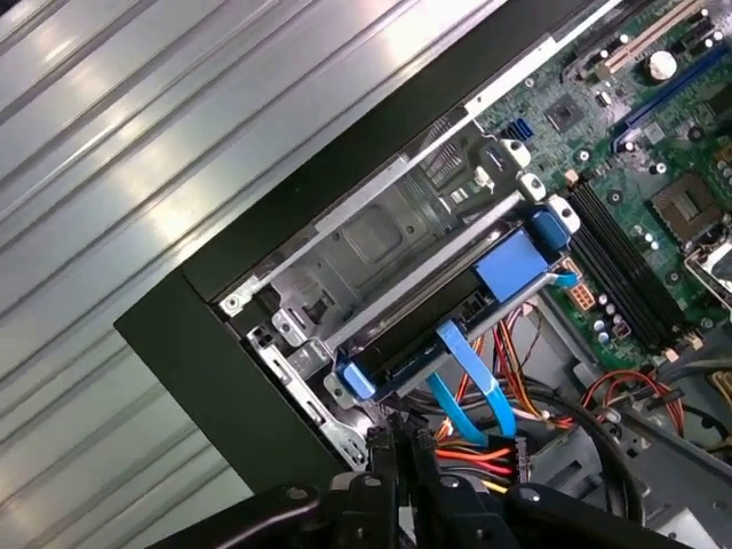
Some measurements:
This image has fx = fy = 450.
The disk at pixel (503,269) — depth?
19.6 centimeters from the camera.
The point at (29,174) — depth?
34.4 centimeters from the camera.
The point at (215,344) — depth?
18.1 centimeters from the camera.
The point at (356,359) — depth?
20.1 centimeters from the camera.
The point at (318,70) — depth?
34.5 centimeters from the camera.
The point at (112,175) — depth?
34.6 centimeters from the camera.
